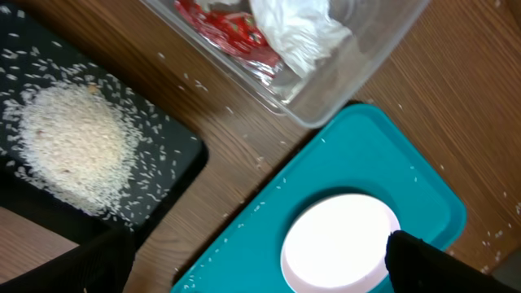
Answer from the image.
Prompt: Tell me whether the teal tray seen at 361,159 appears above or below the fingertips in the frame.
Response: above

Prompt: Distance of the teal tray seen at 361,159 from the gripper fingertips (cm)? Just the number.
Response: 31.4

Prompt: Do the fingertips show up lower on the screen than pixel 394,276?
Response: no

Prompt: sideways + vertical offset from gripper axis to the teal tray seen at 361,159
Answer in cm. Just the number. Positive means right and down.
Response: (14.2, 10.8)

